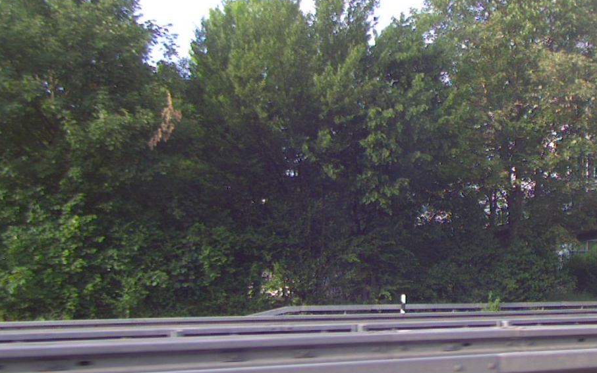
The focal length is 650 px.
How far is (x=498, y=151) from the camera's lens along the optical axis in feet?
84.5

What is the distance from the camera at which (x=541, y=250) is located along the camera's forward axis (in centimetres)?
2432

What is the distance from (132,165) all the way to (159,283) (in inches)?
141

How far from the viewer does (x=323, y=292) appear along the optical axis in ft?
68.8

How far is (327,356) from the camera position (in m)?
3.21

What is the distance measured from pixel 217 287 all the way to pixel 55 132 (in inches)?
240

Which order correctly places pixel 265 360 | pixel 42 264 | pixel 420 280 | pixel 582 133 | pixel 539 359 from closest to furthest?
pixel 265 360 < pixel 539 359 < pixel 42 264 < pixel 420 280 < pixel 582 133

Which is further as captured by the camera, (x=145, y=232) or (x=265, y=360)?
(x=145, y=232)

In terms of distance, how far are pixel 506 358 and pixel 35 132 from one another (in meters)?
17.0

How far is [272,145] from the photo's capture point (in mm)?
20556

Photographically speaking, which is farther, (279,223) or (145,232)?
(279,223)

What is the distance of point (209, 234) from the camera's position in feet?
65.3

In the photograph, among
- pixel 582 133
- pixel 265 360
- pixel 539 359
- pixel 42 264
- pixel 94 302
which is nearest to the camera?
pixel 265 360

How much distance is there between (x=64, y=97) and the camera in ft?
57.2

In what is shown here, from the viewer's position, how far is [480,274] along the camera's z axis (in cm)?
2382

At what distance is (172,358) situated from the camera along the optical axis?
2.96 m

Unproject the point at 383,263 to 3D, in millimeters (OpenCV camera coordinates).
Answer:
(2983, 2578, 22289)

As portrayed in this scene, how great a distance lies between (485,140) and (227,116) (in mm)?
11326

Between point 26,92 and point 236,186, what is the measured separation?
6.21 meters

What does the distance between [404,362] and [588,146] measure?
816 inches

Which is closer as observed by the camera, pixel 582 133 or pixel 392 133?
pixel 392 133

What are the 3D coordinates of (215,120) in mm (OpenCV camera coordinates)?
(-2277, -1760, 19114)

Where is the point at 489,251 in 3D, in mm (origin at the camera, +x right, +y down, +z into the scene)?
(7378, 2364, 24256)
